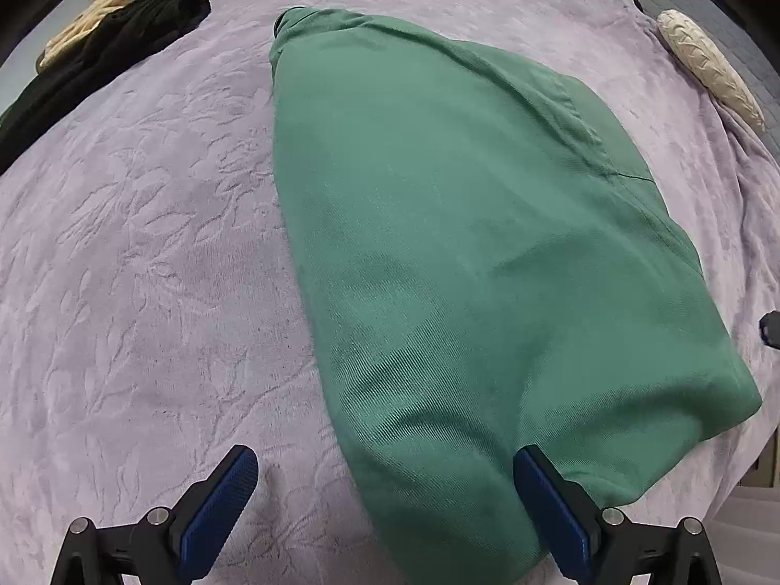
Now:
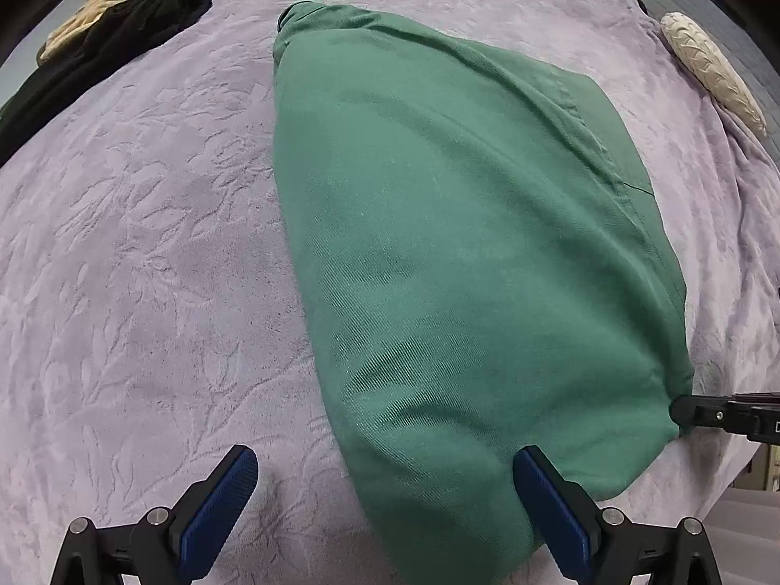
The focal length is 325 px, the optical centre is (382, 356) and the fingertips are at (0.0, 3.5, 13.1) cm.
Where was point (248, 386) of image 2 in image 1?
[257, 395]
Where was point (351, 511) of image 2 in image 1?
[361, 520]
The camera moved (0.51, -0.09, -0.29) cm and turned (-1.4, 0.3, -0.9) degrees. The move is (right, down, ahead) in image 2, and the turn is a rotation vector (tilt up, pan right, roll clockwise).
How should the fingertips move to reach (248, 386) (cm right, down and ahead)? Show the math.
Same point in image 1: (257, 395)
Lens distortion: small
Without the rotation = (257, 395) rotated by (1.4, -0.3, 0.9) degrees = (255, 385)
Parallax in x = 255 − 248 = 7 px, too small to triangulate
Depth by eye ≈ 15.9 cm
Right of the camera ≈ -7.0 cm
Down from the camera ≈ 1.6 cm
From the fingertips = (right, down, depth) − fingertips = (-7.0, 1.6, 15.9) − (0.0, 3.5, 13.1) = (-7.0, -1.9, 2.8) cm
Is that point where the fingertips would close? no
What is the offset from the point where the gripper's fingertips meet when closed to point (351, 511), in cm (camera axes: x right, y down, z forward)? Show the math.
Same point in image 1: (361, 520)
Lens distortion: too large to triangulate
Depth by eye ≈ 15.4 cm
Right of the camera ≈ -1.6 cm
Down from the camera ≈ 8.0 cm
From the fingertips = (right, down, depth) − fingertips = (-1.6, 8.0, 15.4) − (0.0, 3.5, 13.1) = (-1.6, 4.5, 2.3) cm
Is that point where the fingertips would close? no
